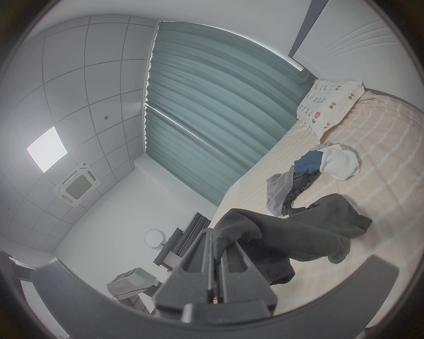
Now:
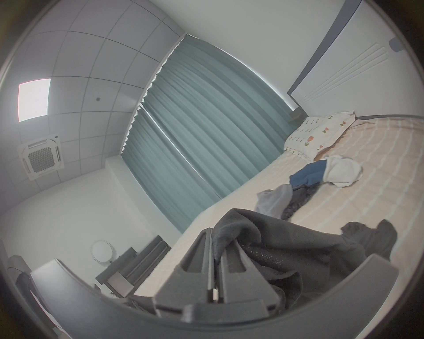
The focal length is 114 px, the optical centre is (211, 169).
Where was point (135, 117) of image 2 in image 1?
[145, 116]
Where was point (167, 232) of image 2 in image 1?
[205, 208]
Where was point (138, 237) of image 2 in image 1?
[181, 217]
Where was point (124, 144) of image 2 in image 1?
[145, 142]
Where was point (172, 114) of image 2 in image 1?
[179, 104]
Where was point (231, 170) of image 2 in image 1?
[250, 143]
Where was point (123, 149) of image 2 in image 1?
[146, 147]
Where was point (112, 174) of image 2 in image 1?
[144, 171]
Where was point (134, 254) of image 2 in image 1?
[181, 233]
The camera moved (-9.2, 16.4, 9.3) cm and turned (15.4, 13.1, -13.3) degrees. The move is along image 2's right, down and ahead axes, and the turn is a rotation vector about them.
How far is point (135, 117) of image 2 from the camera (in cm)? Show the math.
Same point in image 1: (145, 116)
Lens distortion: too large to triangulate
Depth ≈ 217.7 cm
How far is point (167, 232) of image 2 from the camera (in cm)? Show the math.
Same point in image 1: (205, 208)
Lens distortion: too large to triangulate
Depth ≈ 245.3 cm
